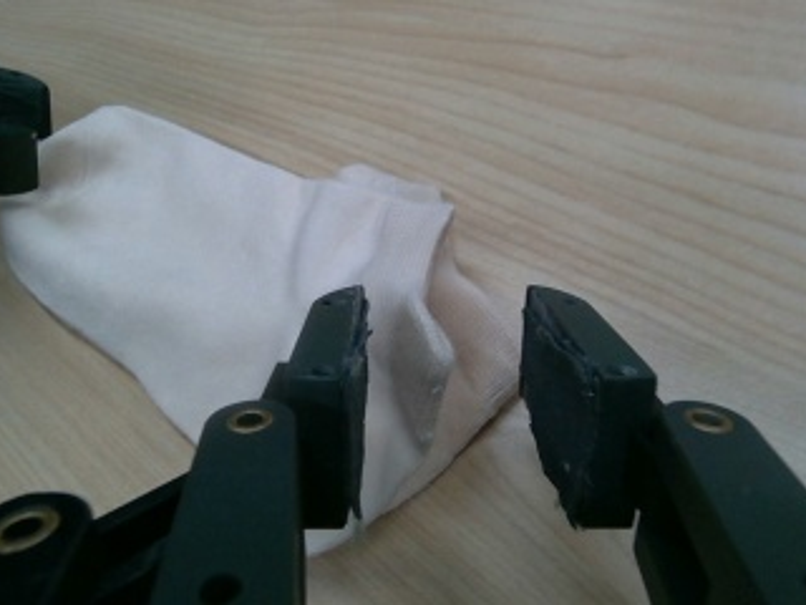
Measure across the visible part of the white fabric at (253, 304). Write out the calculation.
Real size ≈ 8.4 cm
Endpoints: (192, 438), (310, 179)
Size in the image = √((310 − 192)² + (438 − 179)²) = 285 px
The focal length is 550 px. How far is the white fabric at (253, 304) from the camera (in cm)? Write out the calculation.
Distance from the camera = focal length × real size / size in the image = 550 × 8.4 / 285 = 16.2 cm
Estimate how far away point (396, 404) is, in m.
0.114
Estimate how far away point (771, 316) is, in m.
0.123
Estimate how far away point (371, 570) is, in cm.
12.0
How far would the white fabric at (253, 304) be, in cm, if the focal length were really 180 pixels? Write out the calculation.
Distance from the camera = focal length × real size / size in the image = 180 × 8.4 / 285 = 5.3 cm
